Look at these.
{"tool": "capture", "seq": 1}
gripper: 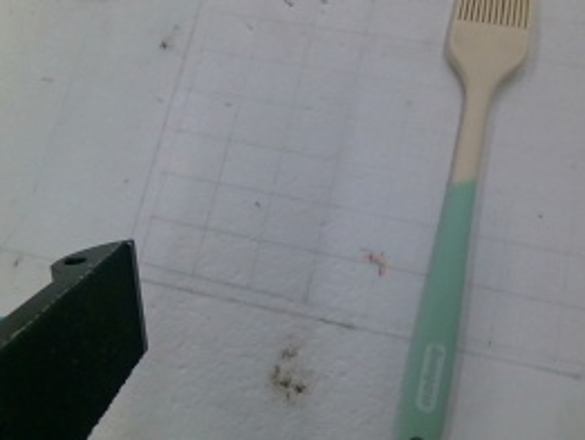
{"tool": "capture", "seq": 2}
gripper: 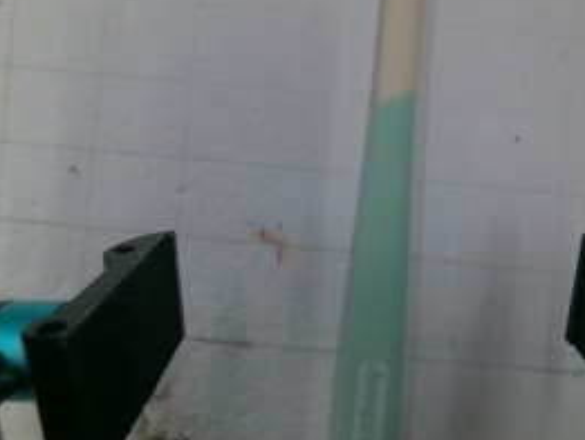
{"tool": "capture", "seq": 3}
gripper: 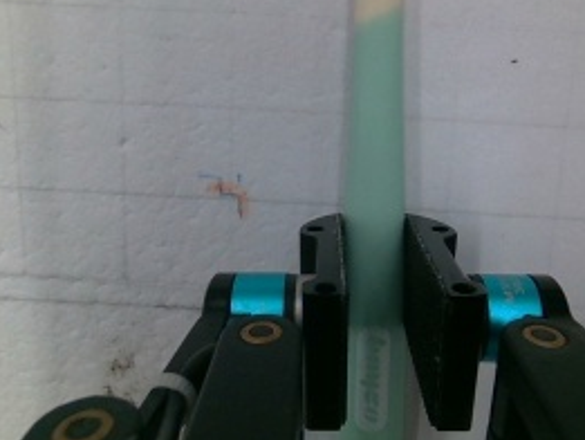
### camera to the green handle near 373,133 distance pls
Maybe 95 mm.

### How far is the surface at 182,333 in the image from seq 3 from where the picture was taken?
Depth: 115 mm.

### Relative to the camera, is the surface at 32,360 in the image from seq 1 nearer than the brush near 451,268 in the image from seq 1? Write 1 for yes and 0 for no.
1

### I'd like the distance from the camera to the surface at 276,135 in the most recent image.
106 mm.

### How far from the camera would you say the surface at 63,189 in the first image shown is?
That's 218 mm.

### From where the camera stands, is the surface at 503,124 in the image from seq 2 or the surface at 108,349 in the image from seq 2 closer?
Pretty sure it's the surface at 108,349 in the image from seq 2.

